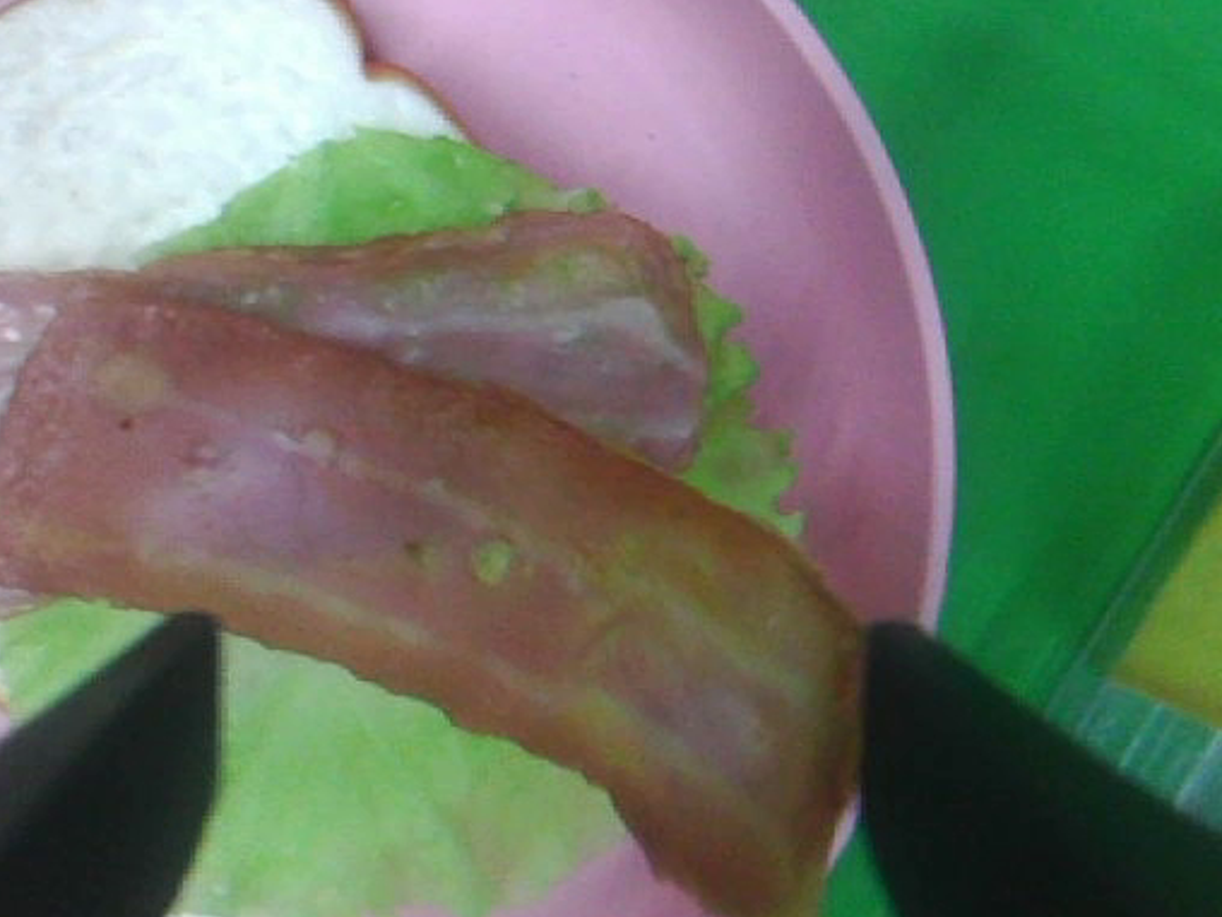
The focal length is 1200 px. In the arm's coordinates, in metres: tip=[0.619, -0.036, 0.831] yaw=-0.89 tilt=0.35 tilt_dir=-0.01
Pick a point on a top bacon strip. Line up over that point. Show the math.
Top bacon strip: at (431, 559)
Spot straight below the gripper: (550, 706)
Offset right in the image ≈ -0.011 m
Offset up in the image ≈ 0.014 m
Image right, in the arm's axes = (cos(yaw), sin(yaw)) = (cos(-0.89), sin(-0.89)) = (0.629, -0.777)
Image up, in the arm's axes = (-sin(yaw), cos(yaw)) = (0.777, 0.629)
Move = offset right × image right + offset up × image up = -0.011 × (0.629, -0.777) + 0.014 × (0.777, 0.629) = (0.004, 0.017) m
Goal = tip + move = (0.619, -0.036) + (0.004, 0.017) = (0.623, -0.019) m
Distance to move = √(0.004² + 0.017²) = 0.017 m
Already lined up (within 0.02 m)? 0.017 < 0.02, so yes
